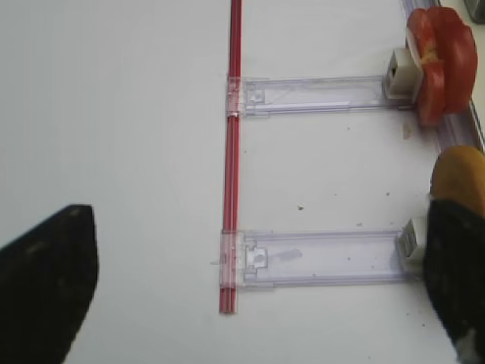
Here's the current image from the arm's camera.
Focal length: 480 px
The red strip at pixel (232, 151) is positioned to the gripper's left.
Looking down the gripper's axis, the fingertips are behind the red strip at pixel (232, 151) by 0.204 metres.
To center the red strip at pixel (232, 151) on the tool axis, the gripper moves 0.017 metres to the left and 0.070 metres down.
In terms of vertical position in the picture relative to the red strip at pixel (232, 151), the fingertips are further down.
